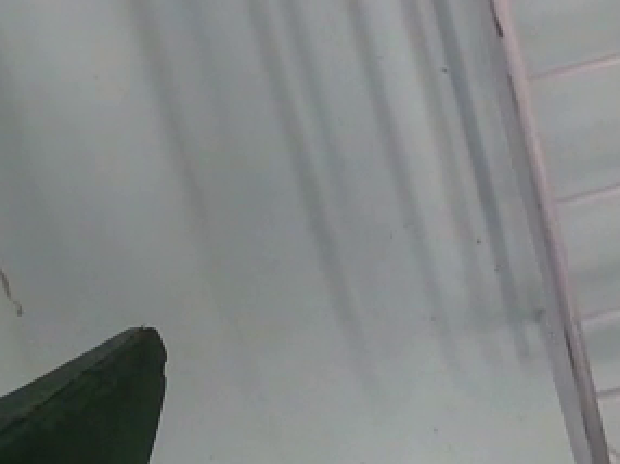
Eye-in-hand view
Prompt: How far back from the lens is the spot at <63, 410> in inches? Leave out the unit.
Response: 4.4

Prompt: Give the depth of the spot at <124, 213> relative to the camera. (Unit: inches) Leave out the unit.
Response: 8.6

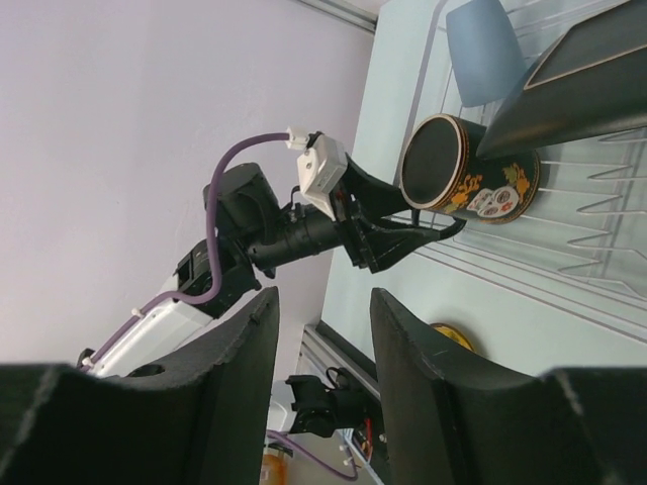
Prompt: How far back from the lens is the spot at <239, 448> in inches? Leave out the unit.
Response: 3.1

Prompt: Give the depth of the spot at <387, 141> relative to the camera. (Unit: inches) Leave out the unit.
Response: 29.5

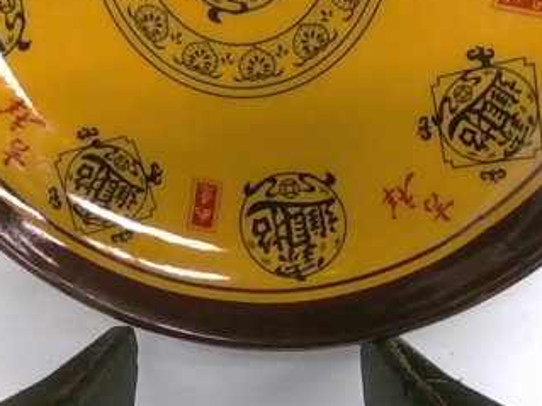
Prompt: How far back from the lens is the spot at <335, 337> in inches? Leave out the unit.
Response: 5.4

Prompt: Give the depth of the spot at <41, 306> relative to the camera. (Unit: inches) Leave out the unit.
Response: 6.5

